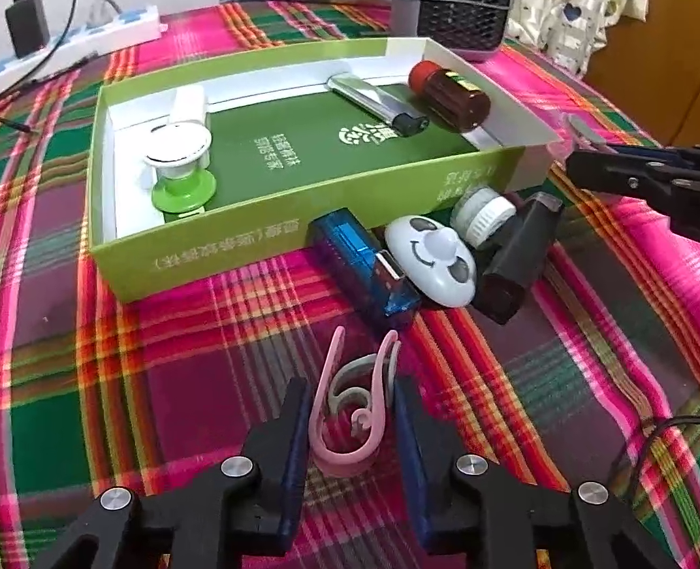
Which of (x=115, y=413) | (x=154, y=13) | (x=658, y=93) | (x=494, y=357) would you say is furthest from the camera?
(x=658, y=93)

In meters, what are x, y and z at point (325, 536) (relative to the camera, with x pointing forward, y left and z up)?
(0.108, 0.008, -0.078)

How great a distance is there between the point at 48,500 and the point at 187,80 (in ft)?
0.780

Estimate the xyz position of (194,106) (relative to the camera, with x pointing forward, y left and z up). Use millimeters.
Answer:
(179, 79, 90)

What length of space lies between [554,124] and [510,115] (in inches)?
3.45

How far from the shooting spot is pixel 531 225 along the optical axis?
162 millimetres

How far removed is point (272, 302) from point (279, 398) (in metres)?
0.040

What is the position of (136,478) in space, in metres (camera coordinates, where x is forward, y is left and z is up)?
(0.110, 0.072, -0.065)

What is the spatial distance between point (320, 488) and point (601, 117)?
393mm

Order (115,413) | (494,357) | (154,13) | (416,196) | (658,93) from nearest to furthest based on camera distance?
(115,413) → (494,357) → (416,196) → (154,13) → (658,93)

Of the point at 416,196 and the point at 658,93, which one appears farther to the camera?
the point at 658,93

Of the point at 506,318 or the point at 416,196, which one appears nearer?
the point at 506,318

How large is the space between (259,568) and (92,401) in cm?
8.4

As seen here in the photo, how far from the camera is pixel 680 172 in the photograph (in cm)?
11.0

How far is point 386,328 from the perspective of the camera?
0.480 ft

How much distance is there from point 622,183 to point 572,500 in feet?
0.444

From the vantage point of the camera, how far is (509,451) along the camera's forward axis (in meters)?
0.128

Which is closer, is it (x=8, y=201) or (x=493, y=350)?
(x=493, y=350)

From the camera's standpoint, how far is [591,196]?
8.85 inches

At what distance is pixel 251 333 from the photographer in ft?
0.485

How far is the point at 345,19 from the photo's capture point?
1.273 feet

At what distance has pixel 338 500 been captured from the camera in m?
0.115

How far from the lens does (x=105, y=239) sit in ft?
0.468
